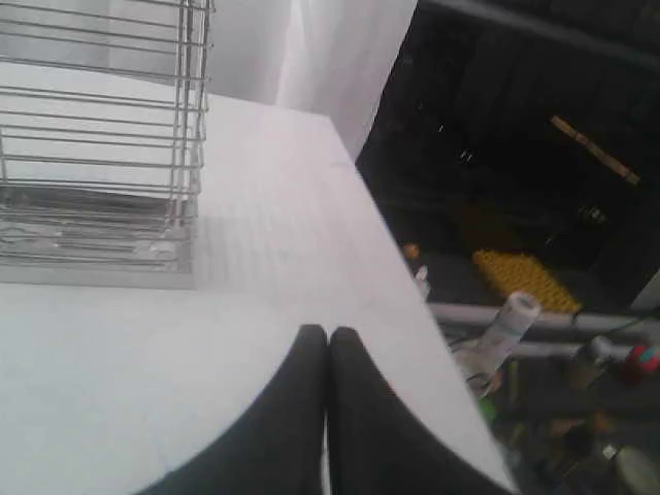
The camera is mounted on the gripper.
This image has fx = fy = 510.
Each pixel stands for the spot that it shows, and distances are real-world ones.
Report the point-to-point distance between the point at [615, 72] and the point at [45, 78]. Tell me briefly.
Answer:
The distance is about 220.7cm.
Say which is nearer to the lens: the point at [303, 362] or the point at [495, 157]. Tell me briefly.
Answer:
The closer one is the point at [303, 362].
Compute the depth of the point at [355, 417] in camera coordinates. Tell me briefly.
Answer:
Close to 7.3cm.
